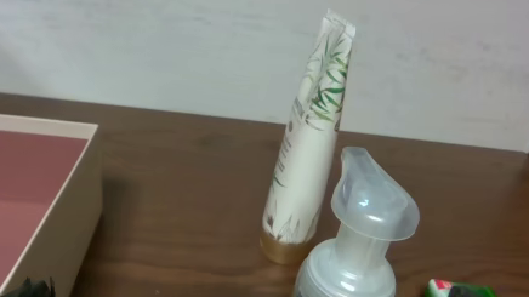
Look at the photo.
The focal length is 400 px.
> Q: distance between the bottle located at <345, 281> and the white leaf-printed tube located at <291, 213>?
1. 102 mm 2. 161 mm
2
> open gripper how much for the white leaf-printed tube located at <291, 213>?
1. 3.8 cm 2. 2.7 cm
1
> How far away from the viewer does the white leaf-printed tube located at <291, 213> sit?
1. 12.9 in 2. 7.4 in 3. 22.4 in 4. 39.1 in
1
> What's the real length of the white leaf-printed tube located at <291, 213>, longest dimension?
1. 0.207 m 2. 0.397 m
1
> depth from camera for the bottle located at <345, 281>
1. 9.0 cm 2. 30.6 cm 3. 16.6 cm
3
